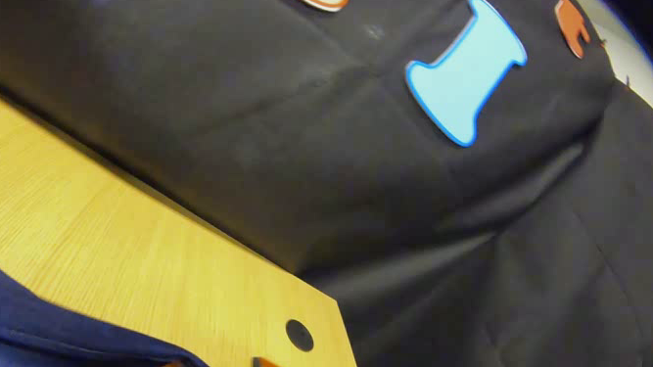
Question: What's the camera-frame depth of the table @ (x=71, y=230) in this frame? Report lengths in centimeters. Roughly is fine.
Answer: Approx. 22 centimeters

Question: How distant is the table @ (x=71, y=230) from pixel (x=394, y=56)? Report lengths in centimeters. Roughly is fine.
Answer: Approx. 43 centimeters

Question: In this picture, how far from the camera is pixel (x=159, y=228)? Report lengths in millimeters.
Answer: Approx. 335 millimeters

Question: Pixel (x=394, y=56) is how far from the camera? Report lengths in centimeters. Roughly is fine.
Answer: Approx. 37 centimeters

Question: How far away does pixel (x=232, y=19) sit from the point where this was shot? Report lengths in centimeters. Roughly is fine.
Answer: Approx. 29 centimeters

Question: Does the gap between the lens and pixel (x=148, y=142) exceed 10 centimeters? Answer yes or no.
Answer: Yes

